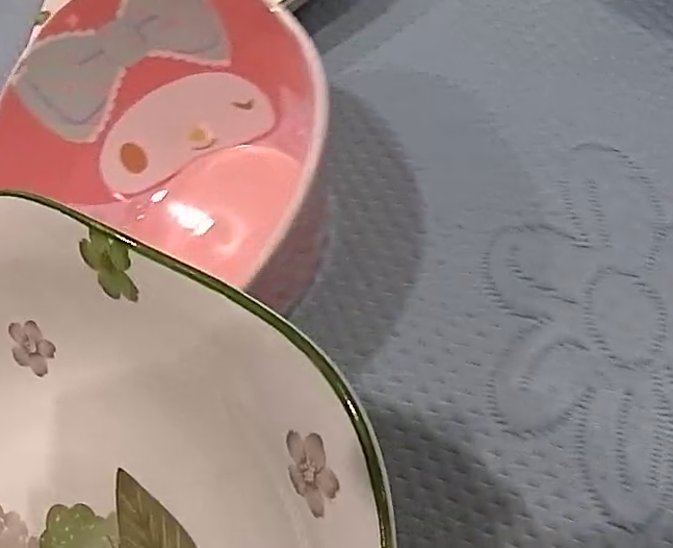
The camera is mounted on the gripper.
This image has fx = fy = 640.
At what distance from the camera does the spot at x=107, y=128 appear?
20cm

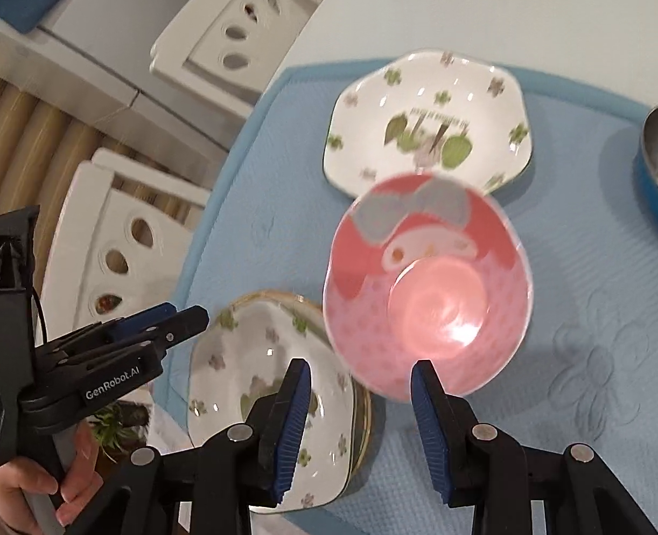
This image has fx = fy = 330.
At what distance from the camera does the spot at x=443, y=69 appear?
24cm

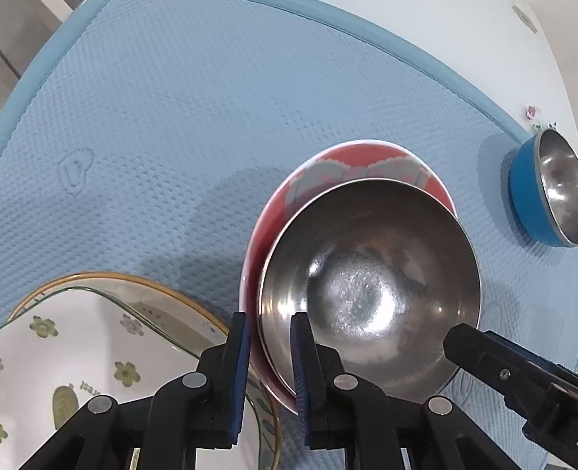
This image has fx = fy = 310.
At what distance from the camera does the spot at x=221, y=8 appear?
20cm

